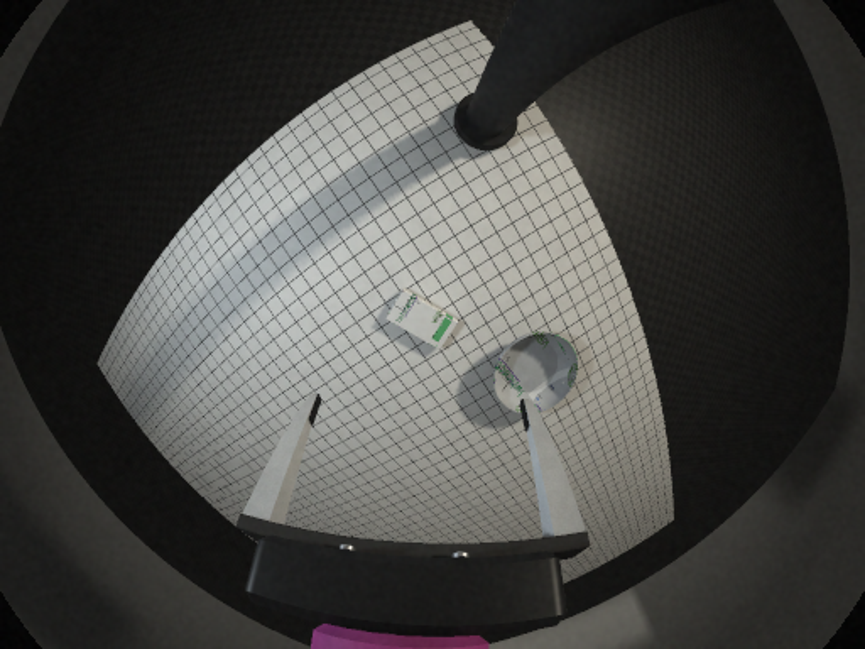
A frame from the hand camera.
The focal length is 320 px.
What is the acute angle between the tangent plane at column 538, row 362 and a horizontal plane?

about 0°

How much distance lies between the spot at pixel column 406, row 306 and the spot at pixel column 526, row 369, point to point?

about 8.7 inches

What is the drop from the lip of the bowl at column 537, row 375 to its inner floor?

about 1.2 inches

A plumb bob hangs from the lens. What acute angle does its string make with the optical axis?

about 18°

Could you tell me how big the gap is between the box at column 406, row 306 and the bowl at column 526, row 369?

about 3.2 inches

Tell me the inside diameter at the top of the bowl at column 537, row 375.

about 5.5 inches

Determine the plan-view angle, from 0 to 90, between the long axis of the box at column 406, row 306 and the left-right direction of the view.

about 32°

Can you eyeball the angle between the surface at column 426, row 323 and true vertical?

about 90°

